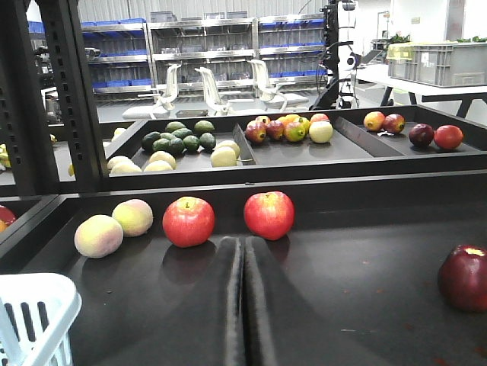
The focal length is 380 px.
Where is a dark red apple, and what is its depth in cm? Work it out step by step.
Location: (464, 279)
Edge pixels: (462, 245), (462, 310)
Size in pixels = 310 - 245 = 65 px
True size ≈ 8.5 cm
Depth = focal length × true size / size in pixels = 380 × 8.5 / 65 = 49.7 cm
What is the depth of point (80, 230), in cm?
67.2
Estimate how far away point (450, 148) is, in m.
1.173
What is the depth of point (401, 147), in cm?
126.5
